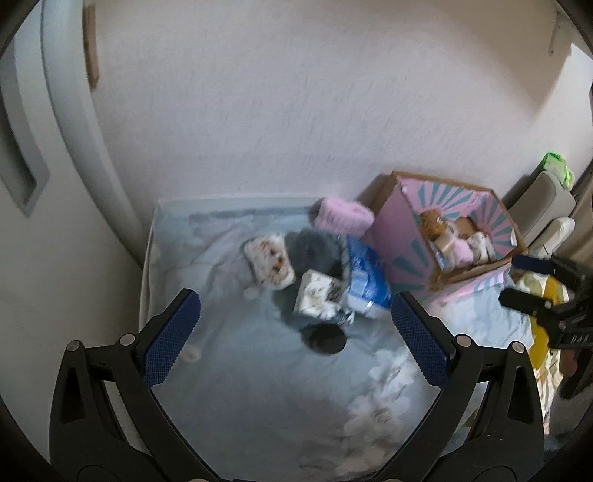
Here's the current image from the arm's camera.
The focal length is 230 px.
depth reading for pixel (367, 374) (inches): 9
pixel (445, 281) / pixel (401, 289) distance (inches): 3
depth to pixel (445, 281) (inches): 9
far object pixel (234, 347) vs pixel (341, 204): pixel (341, 204)
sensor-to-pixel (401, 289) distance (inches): 12
